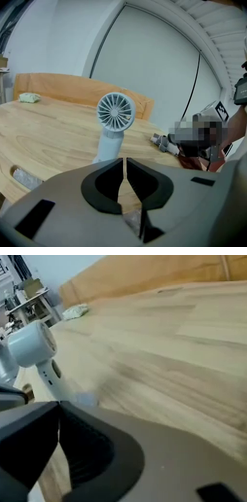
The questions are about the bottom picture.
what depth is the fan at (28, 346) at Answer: 15.9 cm
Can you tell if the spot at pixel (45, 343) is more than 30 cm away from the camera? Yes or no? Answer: no
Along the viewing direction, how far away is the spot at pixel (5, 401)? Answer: 15.7 cm
